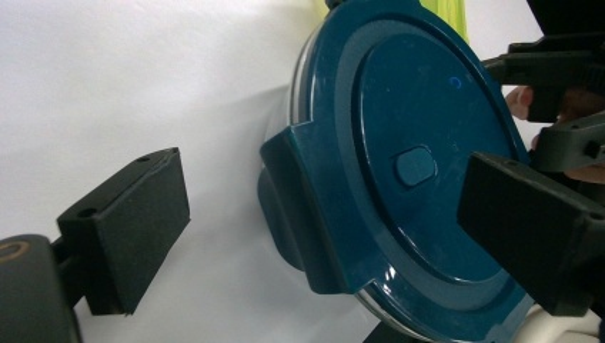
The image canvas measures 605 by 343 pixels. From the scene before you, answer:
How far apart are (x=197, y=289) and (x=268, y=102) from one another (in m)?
0.099

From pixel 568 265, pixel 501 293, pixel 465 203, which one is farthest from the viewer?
pixel 501 293

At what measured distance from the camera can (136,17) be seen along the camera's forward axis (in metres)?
0.139

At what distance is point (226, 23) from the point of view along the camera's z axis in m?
0.167

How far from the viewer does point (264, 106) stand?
0.167 metres

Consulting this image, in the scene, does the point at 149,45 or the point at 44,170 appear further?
the point at 149,45

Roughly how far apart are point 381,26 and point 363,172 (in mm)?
68

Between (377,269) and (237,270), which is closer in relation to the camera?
(377,269)

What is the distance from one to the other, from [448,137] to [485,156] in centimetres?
4.9

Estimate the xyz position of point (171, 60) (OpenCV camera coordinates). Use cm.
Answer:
(-6.1, -5.2, 14.4)

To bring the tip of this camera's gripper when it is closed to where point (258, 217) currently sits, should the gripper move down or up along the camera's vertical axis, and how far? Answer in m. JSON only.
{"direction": "down", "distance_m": 0.027}

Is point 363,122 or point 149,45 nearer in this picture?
point 363,122

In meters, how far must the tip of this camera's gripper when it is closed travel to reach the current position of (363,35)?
0.053

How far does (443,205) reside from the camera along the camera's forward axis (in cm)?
11.8

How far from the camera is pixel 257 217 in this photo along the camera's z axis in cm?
14.7

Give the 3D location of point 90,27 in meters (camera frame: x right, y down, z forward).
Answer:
(-0.088, -0.060, 0.127)

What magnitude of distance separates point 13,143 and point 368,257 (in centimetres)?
12.3

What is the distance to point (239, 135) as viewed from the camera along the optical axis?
0.153m

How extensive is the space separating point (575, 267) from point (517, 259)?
1.3cm

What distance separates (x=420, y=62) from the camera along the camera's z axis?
0.440 feet

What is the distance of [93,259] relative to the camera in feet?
0.197

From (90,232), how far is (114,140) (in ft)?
0.249

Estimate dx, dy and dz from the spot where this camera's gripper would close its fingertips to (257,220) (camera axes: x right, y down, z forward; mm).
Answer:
(-26, 28, 39)

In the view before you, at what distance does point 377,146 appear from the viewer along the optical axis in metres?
0.105

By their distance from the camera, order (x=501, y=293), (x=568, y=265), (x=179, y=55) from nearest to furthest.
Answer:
(x=568, y=265), (x=501, y=293), (x=179, y=55)

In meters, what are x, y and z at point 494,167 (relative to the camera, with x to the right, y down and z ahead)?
(0.050, -0.001, 0.081)

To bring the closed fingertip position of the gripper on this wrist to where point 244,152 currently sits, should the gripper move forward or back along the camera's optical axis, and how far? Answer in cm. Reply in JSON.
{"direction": "forward", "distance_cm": 4.5}
